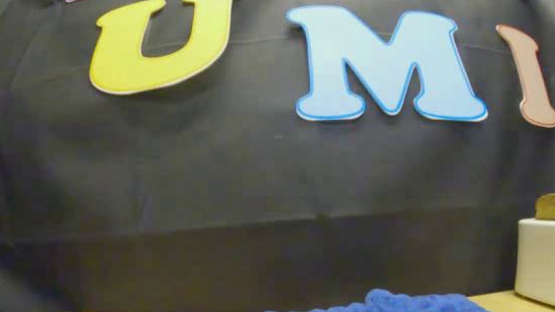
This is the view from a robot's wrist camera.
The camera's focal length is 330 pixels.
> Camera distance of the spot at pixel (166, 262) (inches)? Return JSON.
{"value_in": 20.9}
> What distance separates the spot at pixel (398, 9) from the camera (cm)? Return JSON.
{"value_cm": 66.8}
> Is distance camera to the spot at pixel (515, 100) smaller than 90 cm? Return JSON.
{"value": true}
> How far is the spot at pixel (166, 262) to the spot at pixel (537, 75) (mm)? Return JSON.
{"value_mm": 983}
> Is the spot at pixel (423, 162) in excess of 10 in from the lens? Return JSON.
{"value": true}
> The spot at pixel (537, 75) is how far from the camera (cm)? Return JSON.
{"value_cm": 61.6}
